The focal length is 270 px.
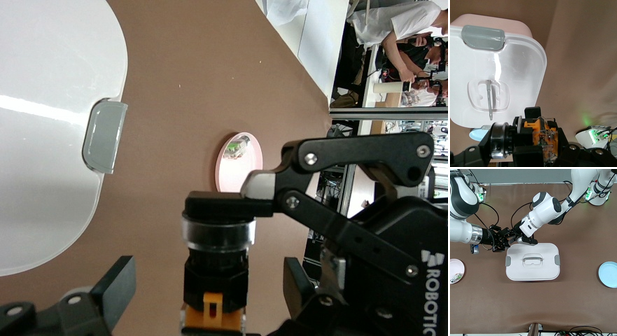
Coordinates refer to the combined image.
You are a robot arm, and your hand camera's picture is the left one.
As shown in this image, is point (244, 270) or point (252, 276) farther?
point (252, 276)

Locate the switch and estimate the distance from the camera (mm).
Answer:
[215, 269], 145 mm

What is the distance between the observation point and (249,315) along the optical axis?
2.681ft

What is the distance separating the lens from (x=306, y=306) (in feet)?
0.338

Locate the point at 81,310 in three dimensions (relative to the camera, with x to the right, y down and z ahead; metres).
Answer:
(-0.054, 0.052, 0.100)

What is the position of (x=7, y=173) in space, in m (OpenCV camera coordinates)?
(-0.151, 0.002, 0.185)

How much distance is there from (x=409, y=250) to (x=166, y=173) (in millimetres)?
413

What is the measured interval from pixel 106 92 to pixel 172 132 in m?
0.260

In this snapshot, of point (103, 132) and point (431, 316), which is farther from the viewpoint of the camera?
point (103, 132)

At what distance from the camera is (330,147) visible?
0.461 feet

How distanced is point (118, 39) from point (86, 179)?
0.408ft

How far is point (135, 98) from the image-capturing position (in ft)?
1.387

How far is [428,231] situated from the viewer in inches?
5.31

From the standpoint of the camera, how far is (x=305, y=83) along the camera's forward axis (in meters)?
0.924

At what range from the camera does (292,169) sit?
141 millimetres

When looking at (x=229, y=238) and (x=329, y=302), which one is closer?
(x=329, y=302)

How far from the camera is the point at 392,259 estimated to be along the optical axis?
138 millimetres

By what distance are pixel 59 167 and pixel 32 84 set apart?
62 millimetres
